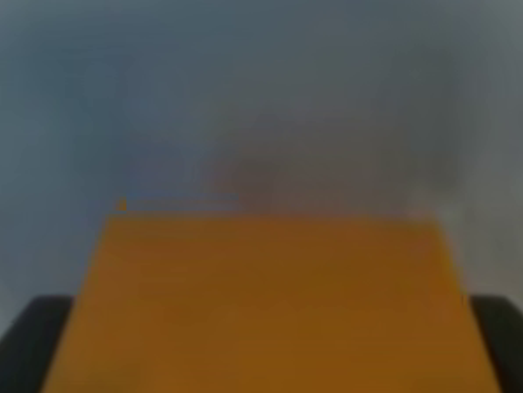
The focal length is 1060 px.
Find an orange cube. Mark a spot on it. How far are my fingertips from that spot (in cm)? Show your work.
Where the fingertips would meet: at (277, 336), depth ~ 12.4 cm
Orange cube: at (241, 351), depth ~ 10.1 cm
Ahead = object depth - fingertip depth = 10.1 - 12.4 = -2.3 cm
Right of the fingertips ~ -0.4 cm
Down from the fingertips ~ -0.4 cm
Straight-line distance = sqrt(ahead**2 + right**2 + down**2) = sqrt((-2.3)**2 + (-0.4)**2 + (-0.4)**2) = 2.4 cm
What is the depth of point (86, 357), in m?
0.100
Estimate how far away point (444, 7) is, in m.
0.134
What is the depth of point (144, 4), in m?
0.136
